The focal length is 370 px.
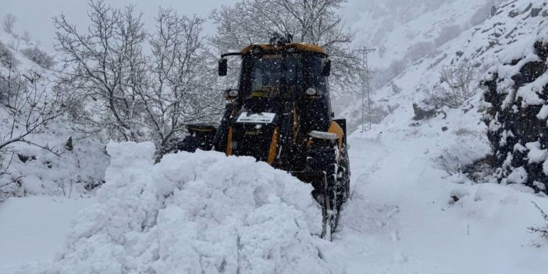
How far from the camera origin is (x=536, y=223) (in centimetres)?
453

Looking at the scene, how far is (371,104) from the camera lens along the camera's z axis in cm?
5594

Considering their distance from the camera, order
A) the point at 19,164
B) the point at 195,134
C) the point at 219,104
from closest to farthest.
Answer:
the point at 195,134 → the point at 19,164 → the point at 219,104

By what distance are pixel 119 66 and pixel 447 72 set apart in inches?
1259

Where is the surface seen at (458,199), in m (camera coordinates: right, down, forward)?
(3.23, 1.09, 6.50)

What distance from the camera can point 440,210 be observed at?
646cm

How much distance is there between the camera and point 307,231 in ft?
10.2

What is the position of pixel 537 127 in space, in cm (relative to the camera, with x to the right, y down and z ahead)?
(456, -16, 644)

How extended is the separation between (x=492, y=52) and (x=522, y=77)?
31.1 m

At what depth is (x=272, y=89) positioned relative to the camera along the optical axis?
21.1 feet

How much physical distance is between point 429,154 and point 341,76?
4550mm

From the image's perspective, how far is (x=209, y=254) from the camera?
267 cm

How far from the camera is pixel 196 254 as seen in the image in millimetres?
2607

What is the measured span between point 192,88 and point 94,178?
159 inches

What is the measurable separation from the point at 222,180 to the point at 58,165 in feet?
32.2

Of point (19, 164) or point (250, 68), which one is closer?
point (250, 68)

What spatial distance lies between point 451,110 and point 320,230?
25.8 meters

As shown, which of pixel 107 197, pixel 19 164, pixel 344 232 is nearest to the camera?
pixel 107 197

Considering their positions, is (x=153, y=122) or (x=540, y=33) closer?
(x=540, y=33)

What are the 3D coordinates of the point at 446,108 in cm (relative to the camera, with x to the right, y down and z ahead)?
(1232, -206, 2653)

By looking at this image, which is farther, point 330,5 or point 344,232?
point 330,5

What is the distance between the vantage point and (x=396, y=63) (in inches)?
2820

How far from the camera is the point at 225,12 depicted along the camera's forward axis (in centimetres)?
1609
